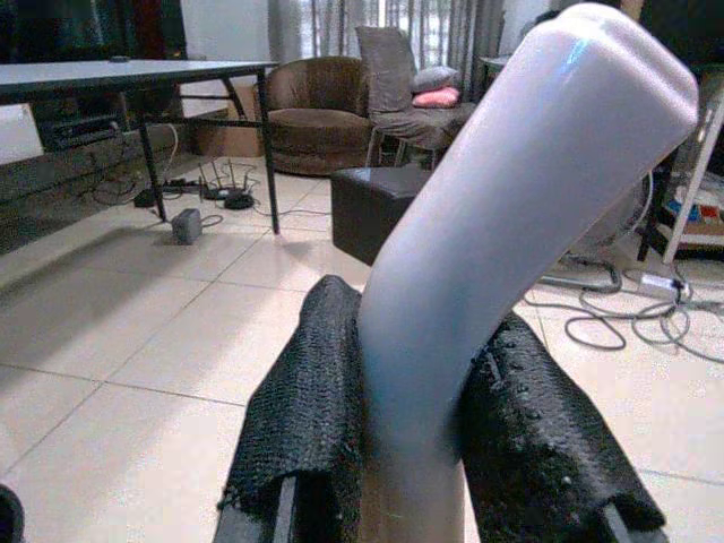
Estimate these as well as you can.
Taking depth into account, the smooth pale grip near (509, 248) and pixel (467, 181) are 1.1 cm apart.
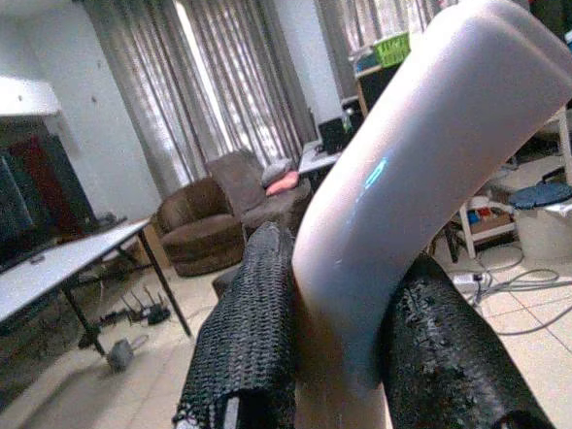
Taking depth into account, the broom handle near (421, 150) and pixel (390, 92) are 1.3 cm apart.
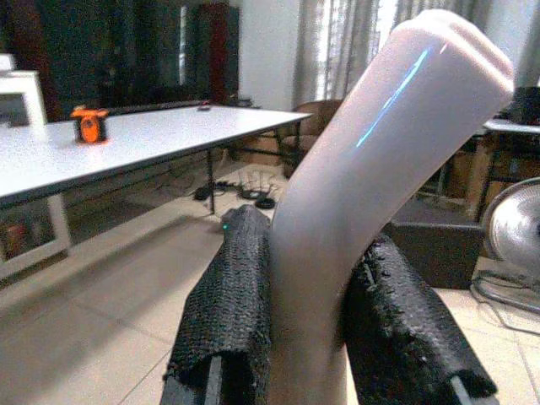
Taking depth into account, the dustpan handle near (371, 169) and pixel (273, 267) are 2.7 cm apart.
